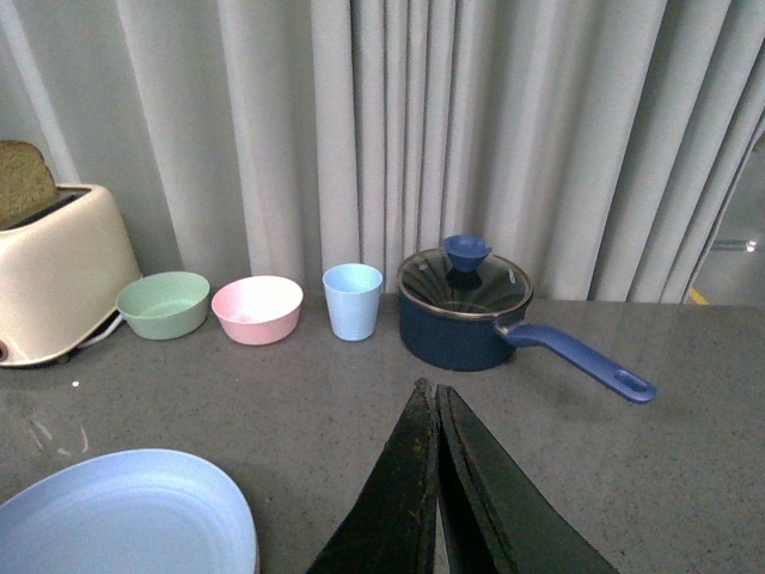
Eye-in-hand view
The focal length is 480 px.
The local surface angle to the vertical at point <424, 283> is 87°.
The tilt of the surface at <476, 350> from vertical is 3°.
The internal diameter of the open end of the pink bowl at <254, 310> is 0.107 metres.
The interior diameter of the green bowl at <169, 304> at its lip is 0.110 metres.
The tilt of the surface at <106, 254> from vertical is 4°.
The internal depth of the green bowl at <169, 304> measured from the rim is 0.034 metres.
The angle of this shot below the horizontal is 30°.
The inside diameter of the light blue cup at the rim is 0.072 metres.
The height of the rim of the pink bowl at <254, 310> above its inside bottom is 0.038 metres.
